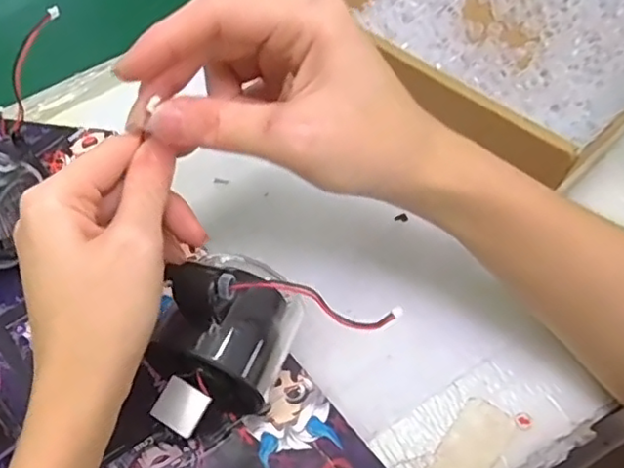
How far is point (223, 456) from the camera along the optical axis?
0.275 m

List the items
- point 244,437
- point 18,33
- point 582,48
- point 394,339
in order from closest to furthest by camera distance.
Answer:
point 244,437 < point 394,339 < point 582,48 < point 18,33

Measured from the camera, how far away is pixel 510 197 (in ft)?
0.849

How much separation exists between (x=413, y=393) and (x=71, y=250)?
0.178 meters

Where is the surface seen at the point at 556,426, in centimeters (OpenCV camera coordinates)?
(11.1, 9.1, 30.5)

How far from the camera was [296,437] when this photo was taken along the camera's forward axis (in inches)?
11.15

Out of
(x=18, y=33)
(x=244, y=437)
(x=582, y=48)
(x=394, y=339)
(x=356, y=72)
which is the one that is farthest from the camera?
(x=18, y=33)

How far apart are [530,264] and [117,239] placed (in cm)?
16.4

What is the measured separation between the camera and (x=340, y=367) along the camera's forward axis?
305mm

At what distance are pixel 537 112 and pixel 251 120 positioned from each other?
0.711ft

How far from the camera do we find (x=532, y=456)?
0.298m

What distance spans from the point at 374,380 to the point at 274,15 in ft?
0.560

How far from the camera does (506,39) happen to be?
434 mm

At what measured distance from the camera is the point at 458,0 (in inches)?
17.68

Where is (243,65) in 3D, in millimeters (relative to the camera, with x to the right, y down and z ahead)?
(-29, -66, 261)

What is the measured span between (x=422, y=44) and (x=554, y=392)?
22.1cm

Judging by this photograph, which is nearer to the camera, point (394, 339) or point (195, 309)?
point (195, 309)

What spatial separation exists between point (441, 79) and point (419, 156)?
82 millimetres

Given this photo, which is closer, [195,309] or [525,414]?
[195,309]

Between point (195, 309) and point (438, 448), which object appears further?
point (438, 448)

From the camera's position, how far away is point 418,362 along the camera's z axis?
31.2cm

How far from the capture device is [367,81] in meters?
0.236

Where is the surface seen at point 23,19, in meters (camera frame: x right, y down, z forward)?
(-0.348, -0.259, 0.737)
